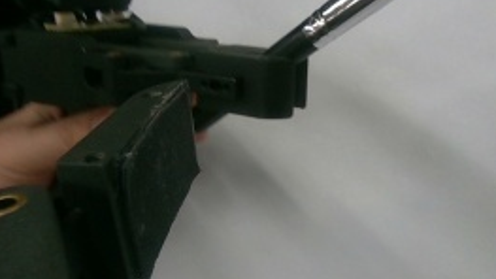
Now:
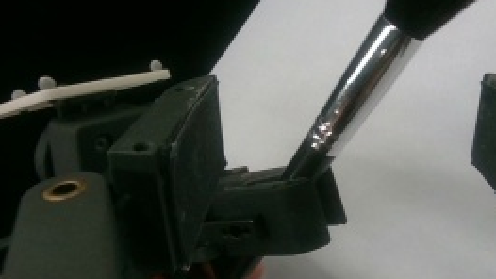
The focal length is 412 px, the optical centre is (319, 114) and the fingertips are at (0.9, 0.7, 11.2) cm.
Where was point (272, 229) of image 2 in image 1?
[247, 92]
